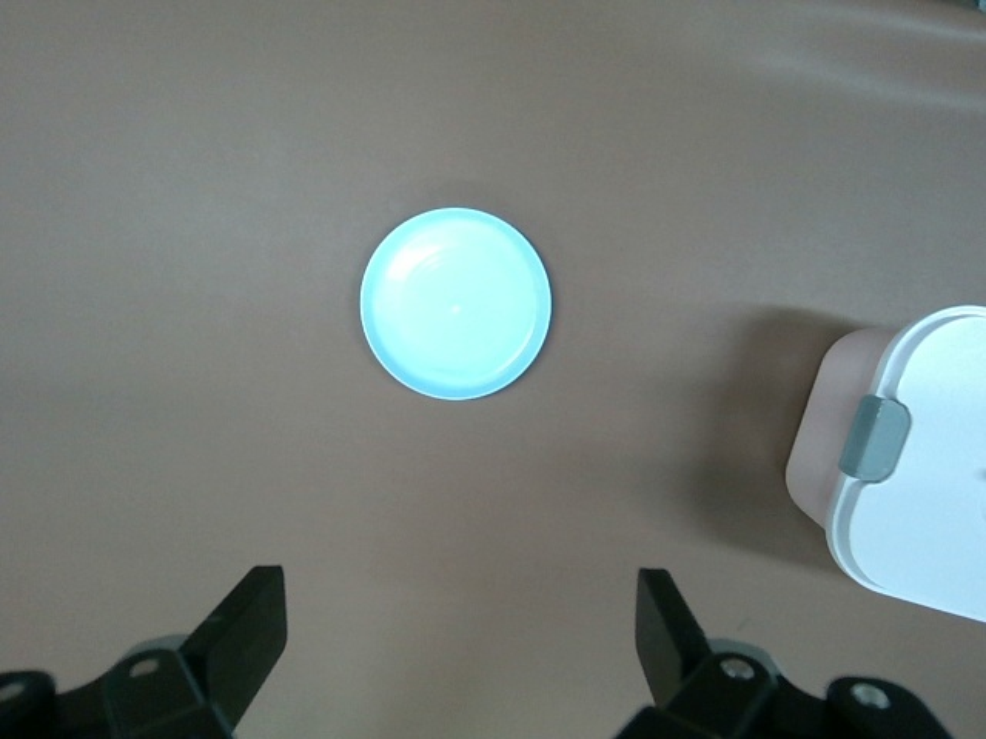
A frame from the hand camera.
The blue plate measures 18.5 cm across.
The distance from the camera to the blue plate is 58.7 cm.
